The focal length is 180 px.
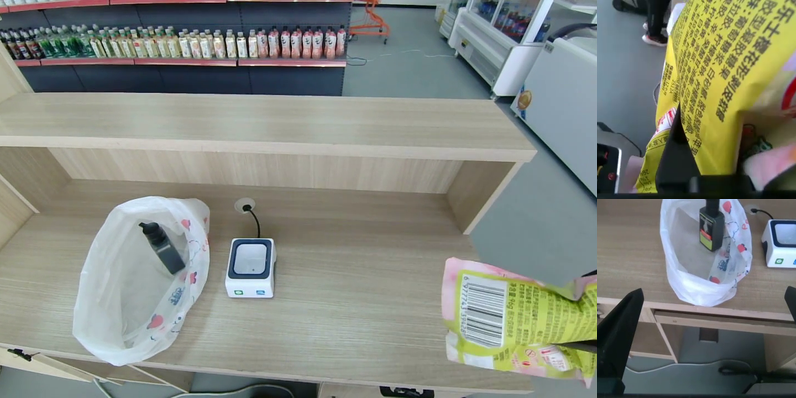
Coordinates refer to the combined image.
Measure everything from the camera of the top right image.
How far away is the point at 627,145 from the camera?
39.11 inches

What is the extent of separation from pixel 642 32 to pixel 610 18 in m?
0.39

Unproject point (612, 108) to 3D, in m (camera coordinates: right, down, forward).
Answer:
(-0.577, 0.058, 1.217)

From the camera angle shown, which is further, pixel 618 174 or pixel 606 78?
pixel 606 78

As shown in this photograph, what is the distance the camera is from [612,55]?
60.73 inches

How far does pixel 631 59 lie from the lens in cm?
157.7

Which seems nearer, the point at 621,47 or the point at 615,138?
the point at 615,138

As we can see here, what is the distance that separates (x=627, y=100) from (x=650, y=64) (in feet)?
1.49

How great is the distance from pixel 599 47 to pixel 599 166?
1097mm

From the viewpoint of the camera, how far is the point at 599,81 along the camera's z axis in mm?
1327

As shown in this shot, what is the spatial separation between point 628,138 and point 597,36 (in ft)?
3.66

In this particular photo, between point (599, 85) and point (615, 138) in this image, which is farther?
point (599, 85)

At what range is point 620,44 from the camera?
1.67m

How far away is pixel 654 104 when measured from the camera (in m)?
1.33

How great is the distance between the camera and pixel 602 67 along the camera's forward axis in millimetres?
1418

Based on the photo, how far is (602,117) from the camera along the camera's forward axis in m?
1.15

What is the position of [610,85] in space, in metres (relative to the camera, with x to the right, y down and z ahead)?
(-0.649, -0.106, 1.332)

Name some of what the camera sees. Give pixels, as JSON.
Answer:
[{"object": "yellow-and-pink snack packet", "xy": [735, 55]}]
